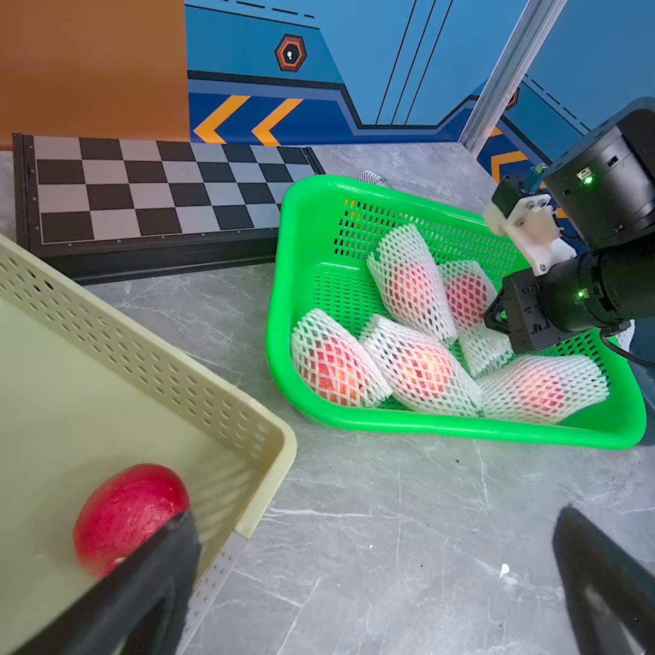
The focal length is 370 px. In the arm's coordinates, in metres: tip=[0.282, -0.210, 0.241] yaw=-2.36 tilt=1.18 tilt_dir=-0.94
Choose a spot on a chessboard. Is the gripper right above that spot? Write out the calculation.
Chessboard: at (149, 188)
Going straight down, the gripper lands at: (267, 600)
Offset right in the picture ≈ -0.185 m
Offset up in the picture ≈ 0.319 m
Picture right, in the arm's axes = (cos(yaw), sin(yaw)) = (cos(-2.36), sin(-2.36)) = (-0.710, -0.704)
Picture up, in the arm's axes = (-sin(yaw), cos(yaw)) = (0.704, -0.710)
Move = offset right * picture right + offset up * picture up = -0.185 * (-0.710, -0.704) + 0.319 * (0.704, -0.710) = (0.356, -0.096) m
Goal = tip + move = (0.282, -0.210) + (0.356, -0.096) = (0.638, -0.306) m
Length of the move = sqrt(0.356^2 + (-0.096)^2) = 0.369 m
Lined up (within 0.02 m)? 0.369 >= 0.02, so no
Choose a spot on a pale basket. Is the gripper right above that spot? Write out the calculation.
Pale basket: at (183, 385)
Going straight down, the gripper lands at: (267, 600)
Offset right in the picture ≈ -0.089 m
Offset up in the picture ≈ 0.114 m
Picture right, in the arm's axes = (cos(yaw), sin(yaw)) = (cos(-2.36), sin(-2.36)) = (-0.710, -0.704)
Picture up, in the arm's axes = (-sin(yaw), cos(yaw)) = (0.704, -0.710)
Move = offset right * picture right + offset up * picture up = -0.089 * (-0.710, -0.704) + 0.114 * (0.704, -0.710) = (0.143, -0.018) m
Goal = tip + move = (0.282, -0.210) + (0.143, -0.018) = (0.425, -0.228) m
Length of the move = sqrt(0.143^2 + (-0.018)^2) = 0.144 m
Lined up (within 0.02 m)? 0.144 >= 0.02, so no
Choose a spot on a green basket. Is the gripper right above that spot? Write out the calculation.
Green basket: at (434, 424)
Going straight down, the gripper lands at: (267, 600)
Offset right in the picture ≈ 0.089 m
Offset up in the picture ≈ 0.094 m
Picture right, in the arm's axes = (cos(yaw), sin(yaw)) = (cos(-2.36), sin(-2.36)) = (-0.710, -0.704)
Picture up, in the arm's axes = (-sin(yaw), cos(yaw)) = (0.704, -0.710)
Move = offset right * picture right + offset up * picture up = 0.089 * (-0.710, -0.704) + 0.094 * (0.704, -0.710) = (0.003, -0.129) m
Goal = tip + move = (0.282, -0.210) + (0.003, -0.129) = (0.285, -0.339) m
Length of the move = sqrt(0.003^2 + (-0.129)^2) = 0.129 m
Lined up (within 0.02 m)? 0.129 >= 0.02, so no
